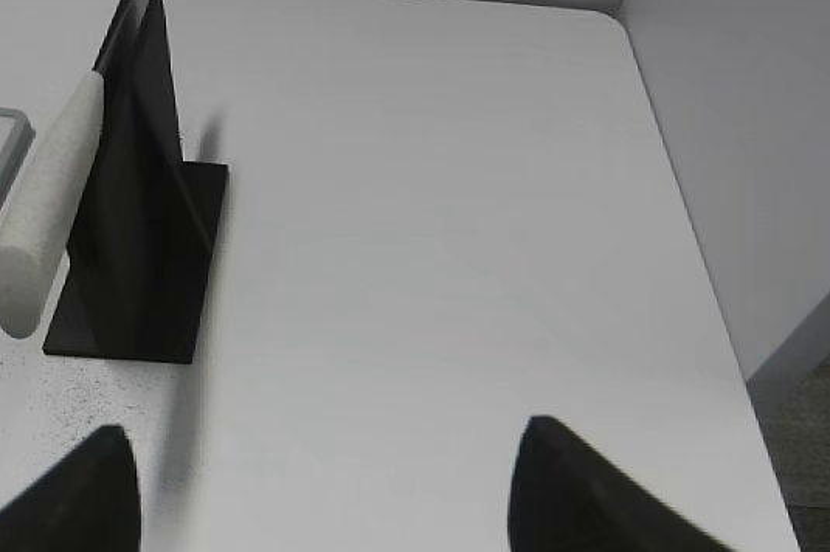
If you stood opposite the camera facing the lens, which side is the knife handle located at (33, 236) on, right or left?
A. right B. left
A.
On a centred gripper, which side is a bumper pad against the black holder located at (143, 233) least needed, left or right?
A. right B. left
A.
